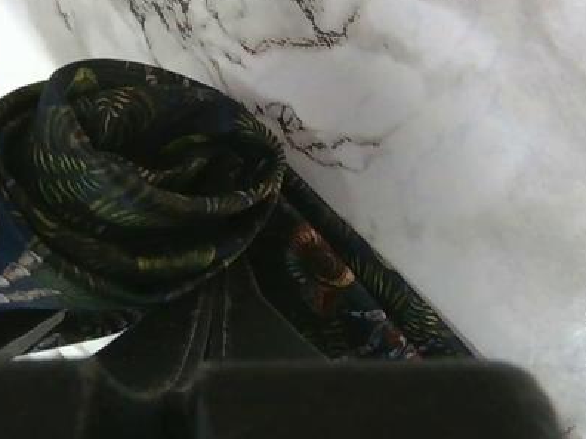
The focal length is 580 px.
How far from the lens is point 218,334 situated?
91 mm

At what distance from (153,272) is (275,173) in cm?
3.5

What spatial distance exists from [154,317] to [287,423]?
0.227 ft

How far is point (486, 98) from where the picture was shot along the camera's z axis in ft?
0.375

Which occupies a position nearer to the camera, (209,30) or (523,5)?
(523,5)

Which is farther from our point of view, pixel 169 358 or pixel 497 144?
pixel 497 144

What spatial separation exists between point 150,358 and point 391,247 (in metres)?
0.072

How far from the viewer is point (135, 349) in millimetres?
83

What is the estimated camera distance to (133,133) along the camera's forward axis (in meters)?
0.109

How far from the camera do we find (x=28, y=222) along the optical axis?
8.2cm

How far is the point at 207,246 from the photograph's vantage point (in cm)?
10.3

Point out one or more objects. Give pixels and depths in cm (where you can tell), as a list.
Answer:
- coil [123,179]: 8.5 cm
- flat tie [354,291]

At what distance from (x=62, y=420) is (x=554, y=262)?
0.110 m

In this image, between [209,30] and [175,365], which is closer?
[175,365]

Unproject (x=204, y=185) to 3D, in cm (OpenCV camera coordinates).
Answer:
(-1.8, -0.7, 11.6)

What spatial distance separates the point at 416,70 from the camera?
0.385 ft

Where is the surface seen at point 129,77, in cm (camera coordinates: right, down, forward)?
(-3.1, -2.7, 10.8)

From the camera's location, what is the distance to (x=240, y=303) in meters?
0.105
